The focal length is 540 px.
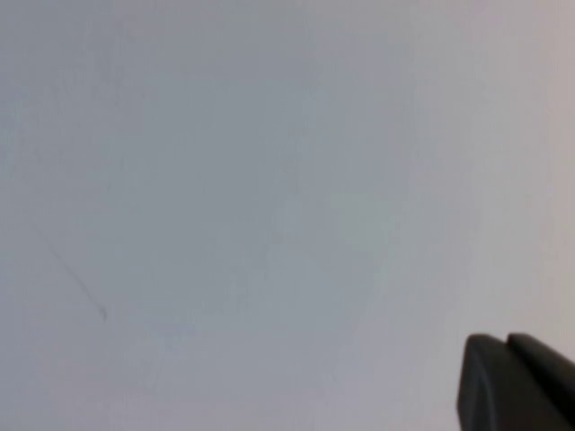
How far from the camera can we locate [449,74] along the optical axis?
11.22 inches

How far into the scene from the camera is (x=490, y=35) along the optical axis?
0.933 feet

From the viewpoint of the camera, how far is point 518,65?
0.289 meters

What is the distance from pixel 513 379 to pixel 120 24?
237mm

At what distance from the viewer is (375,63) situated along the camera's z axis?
0.916ft

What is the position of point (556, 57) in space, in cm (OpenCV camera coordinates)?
(14.3, -9.0, 29.0)

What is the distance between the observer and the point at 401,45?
11.00 inches

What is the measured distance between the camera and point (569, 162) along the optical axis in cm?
30.0

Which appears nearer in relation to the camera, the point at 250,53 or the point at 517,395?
the point at 517,395

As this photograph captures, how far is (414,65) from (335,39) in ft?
0.142

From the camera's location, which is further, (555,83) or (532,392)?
(555,83)

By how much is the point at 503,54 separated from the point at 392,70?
0.197 ft

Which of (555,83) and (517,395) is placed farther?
(555,83)

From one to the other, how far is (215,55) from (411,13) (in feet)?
0.334

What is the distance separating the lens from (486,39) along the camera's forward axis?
11.20 inches

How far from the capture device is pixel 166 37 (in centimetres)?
26.3

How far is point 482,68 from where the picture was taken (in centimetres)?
28.7

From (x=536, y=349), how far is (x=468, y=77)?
0.695 feet

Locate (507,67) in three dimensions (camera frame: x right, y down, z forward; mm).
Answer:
(116, -84, 288)

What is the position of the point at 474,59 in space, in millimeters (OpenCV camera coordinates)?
(98, -87, 285)

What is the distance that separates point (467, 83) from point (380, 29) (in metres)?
0.054
